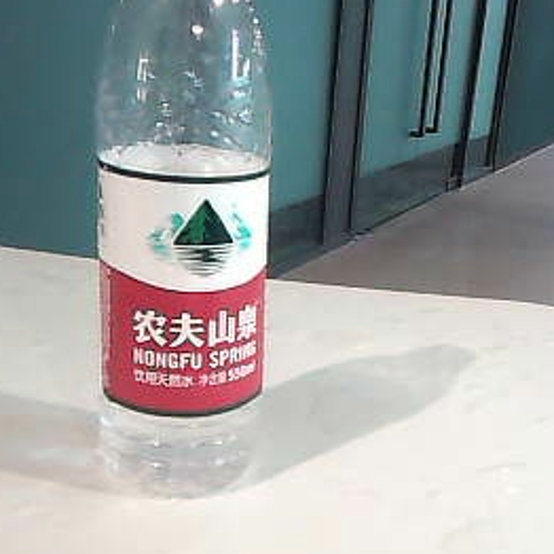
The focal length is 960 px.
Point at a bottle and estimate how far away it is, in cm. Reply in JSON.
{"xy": [182, 94], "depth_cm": 33.4}
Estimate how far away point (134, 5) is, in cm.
33.3
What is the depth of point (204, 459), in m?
0.38
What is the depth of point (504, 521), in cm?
38.6
